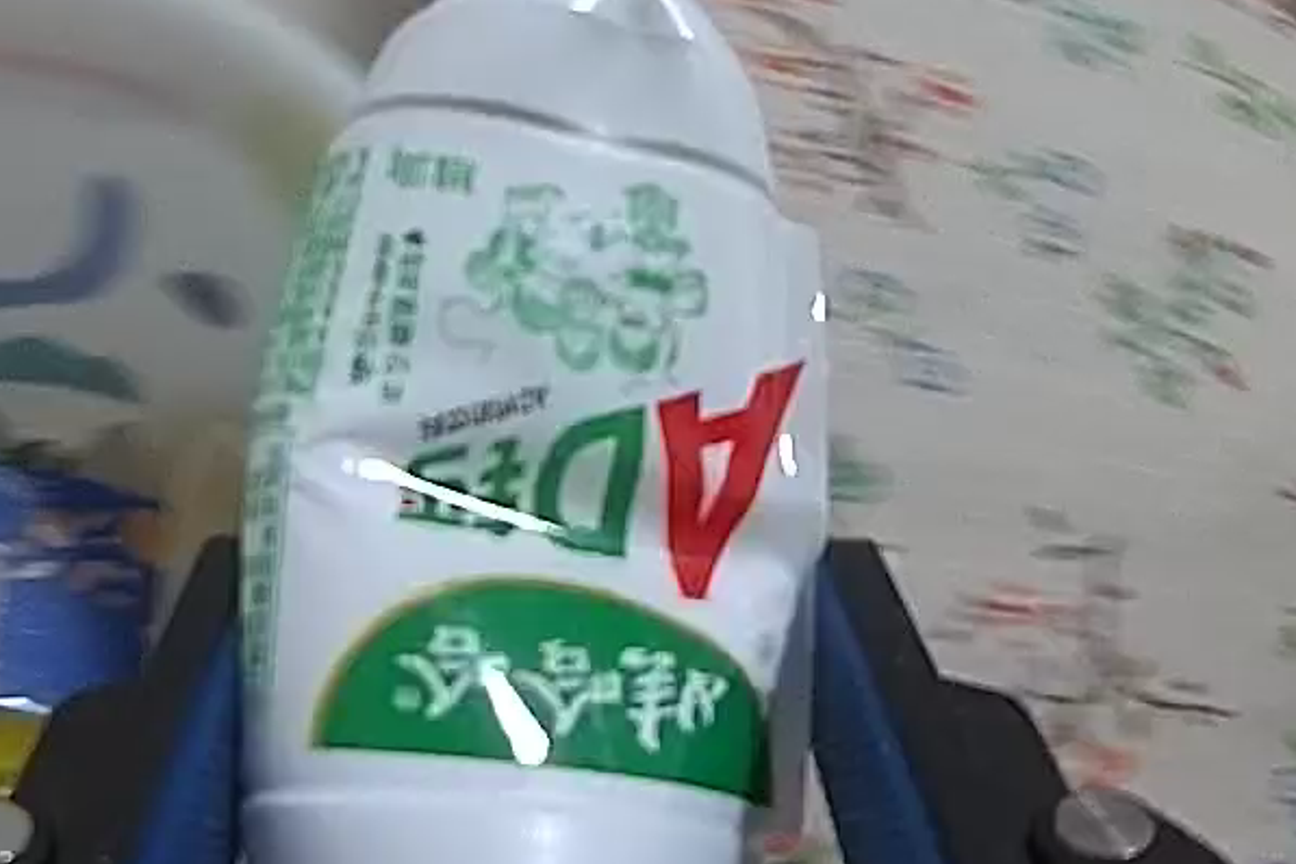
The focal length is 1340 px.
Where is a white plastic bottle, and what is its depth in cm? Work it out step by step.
Pixel: (537, 502)
Opposite edges: (246, 584), (804, 596)
Size in pixels = sqrt((804 - 246)^2 + (596 - 584)^2) = 558 px
Actual size ≈ 4.7 cm
Depth = focal length * actual size / size in pixels = 1340 * 4.7 / 558 = 11.3 cm
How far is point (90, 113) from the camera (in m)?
0.261
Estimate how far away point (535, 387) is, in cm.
11.1
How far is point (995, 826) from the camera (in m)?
0.077
